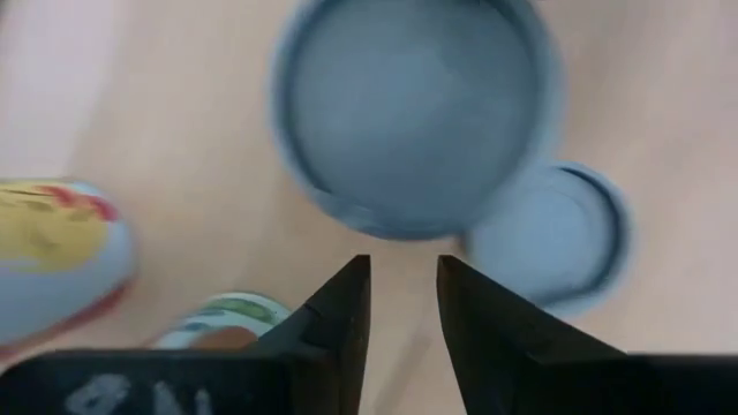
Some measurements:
Prompt: Left/right offset of the small can at (236, 316) with respect to the end effector?
Options: right 5.6cm | left 5.6cm
Response: left 5.6cm

Prompt: Do the fingers need to come up or go down in the wrist cam's view to aim at the small can at (236, 316)?
Options: down | up
Response: down

Prompt: Camera-to-small can at (236, 316) range?
Options: 61.6cm | 28.2cm | 12.9cm
Response: 12.9cm

